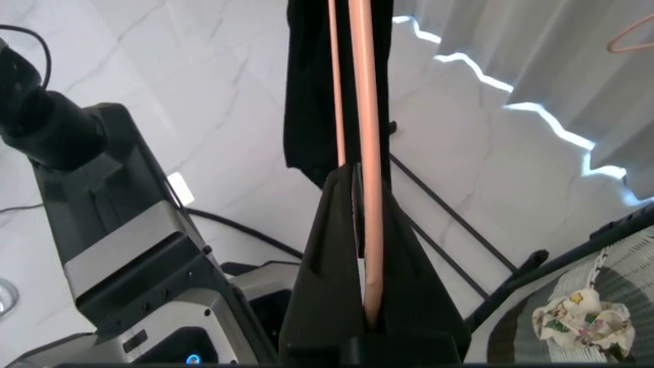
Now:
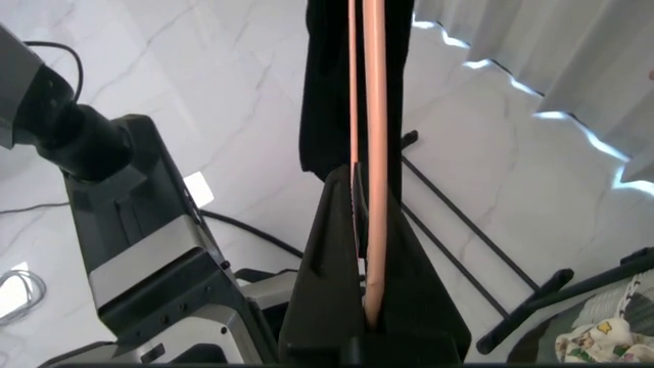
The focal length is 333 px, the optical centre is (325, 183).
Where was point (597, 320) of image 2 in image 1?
[569, 292]
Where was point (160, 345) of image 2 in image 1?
[143, 331]
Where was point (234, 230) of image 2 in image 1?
[217, 226]
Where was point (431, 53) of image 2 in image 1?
[406, 45]
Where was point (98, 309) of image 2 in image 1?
[76, 299]
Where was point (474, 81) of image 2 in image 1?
[448, 73]
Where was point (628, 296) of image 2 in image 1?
[597, 268]
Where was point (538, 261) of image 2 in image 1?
[515, 244]
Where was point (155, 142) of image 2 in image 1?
[130, 130]
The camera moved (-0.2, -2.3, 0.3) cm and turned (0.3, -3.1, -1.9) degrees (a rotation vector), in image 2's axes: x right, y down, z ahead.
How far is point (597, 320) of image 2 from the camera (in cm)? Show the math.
Same point in image 1: (569, 292)
Lens distortion: small
Without the rotation = (569, 292) rotated by (-0.3, 3.1, 1.9) degrees = (594, 307)
Shift in y = 307 − 320 = -13 px
Pixels from centre = 307 − 183 = 124 px
Depth = (focal length × move down − pixels from centre × move ahead) ÷ shift = (333 × (-2.3) − 124 × 0.3) ÷ (-13) = (-765.9 − 37.2) ÷ (-13) = -803.1 ÷ (-13) = 61.8 cm
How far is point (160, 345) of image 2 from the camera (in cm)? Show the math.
Same point in image 1: (143, 331)
Lens distortion: small
Without the rotation = (143, 331) rotated by (-0.3, 3.1, 1.9) degrees = (161, 323)
Shift in y = 323 − 345 = -22 px
Pixels from centre = 323 − 183 = 140 px
Depth = (focal length × move down − pixels from centre × move ahead) ÷ shift = (333 × (-2.3) − 140 × 0.3) ÷ (-22) = (-765.9 − 42) ÷ (-22) = -807.9 ÷ (-22) = 36.7 cm
